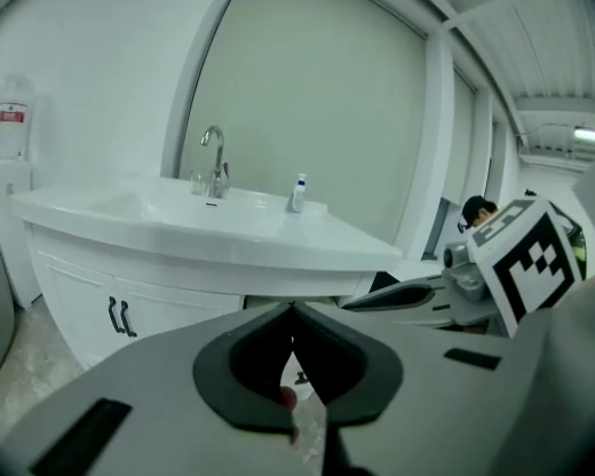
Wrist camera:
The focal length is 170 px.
Please report the distance between the lens and the surface at (255, 95). Round it. Reply in plain English. 69 centimetres or so.
Ranking the surface at (191, 182) and the surface at (181, 255) by distance from the camera, which comes out farther? Reply in plain English. The surface at (191, 182) is more distant.
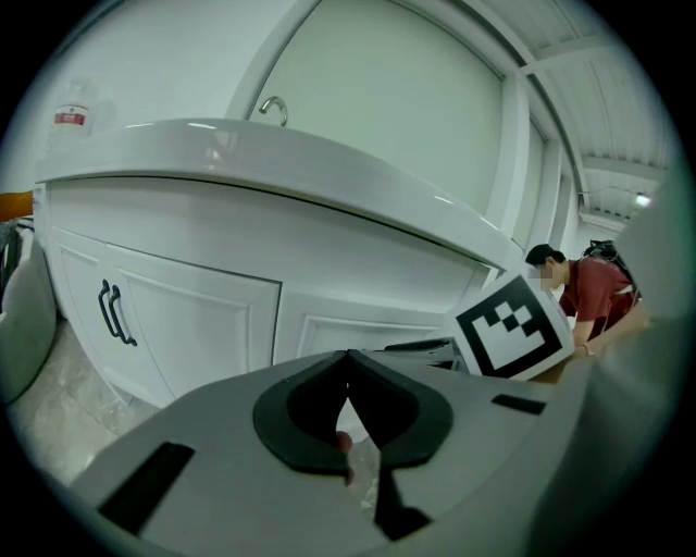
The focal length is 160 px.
Please report the distance between the lens and the surface at (439, 236). Round it. Reply in plain English. 16 centimetres or so.
Ranking the surface at (477, 310) and the surface at (325, 214) by distance from the camera, which comes out farther? Reply in plain English. The surface at (325, 214) is more distant.
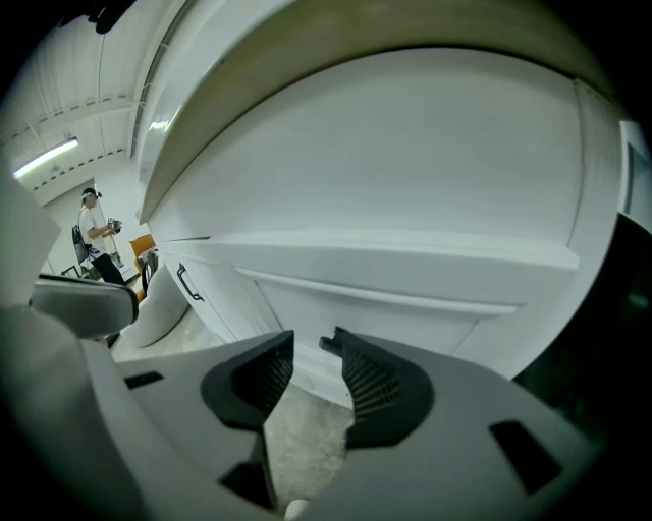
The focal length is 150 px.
Please report the distance between the lens and the surface at (429, 222). Round it. Reply in plain English. 6 centimetres or so.
Ranking the surface at (210, 213) and the surface at (203, 269) by distance from the camera, which comes out farther? Reply in plain English. The surface at (203, 269) is more distant.
